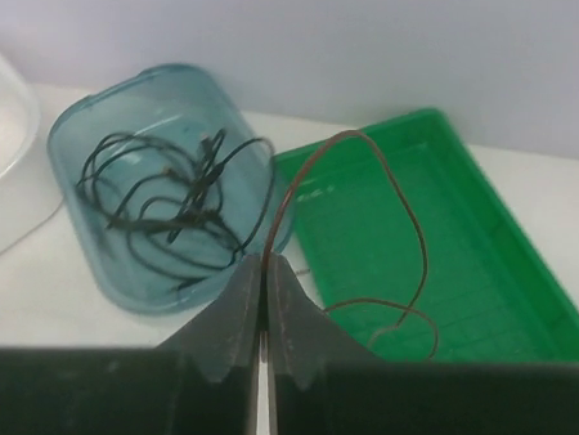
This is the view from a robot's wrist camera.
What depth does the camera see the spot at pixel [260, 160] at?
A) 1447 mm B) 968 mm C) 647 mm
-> C
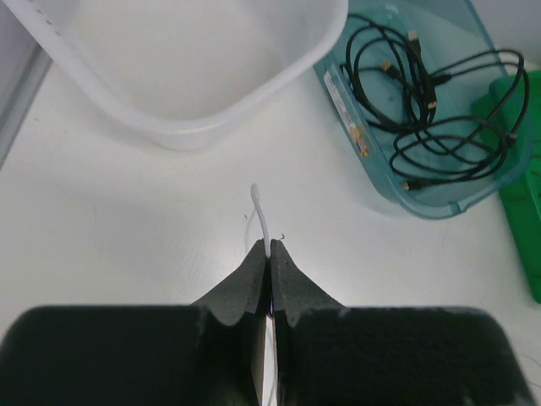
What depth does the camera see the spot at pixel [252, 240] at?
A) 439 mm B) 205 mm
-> A
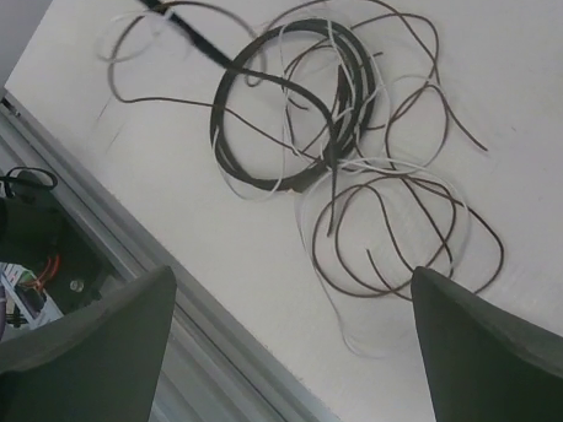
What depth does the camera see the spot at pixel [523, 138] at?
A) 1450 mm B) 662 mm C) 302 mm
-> C
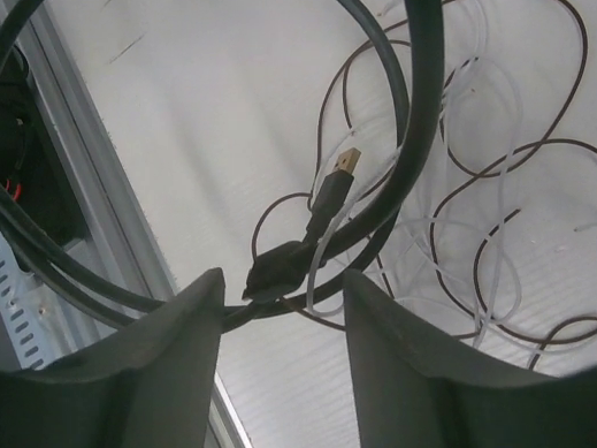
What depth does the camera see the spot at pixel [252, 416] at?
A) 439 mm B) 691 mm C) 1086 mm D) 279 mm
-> D
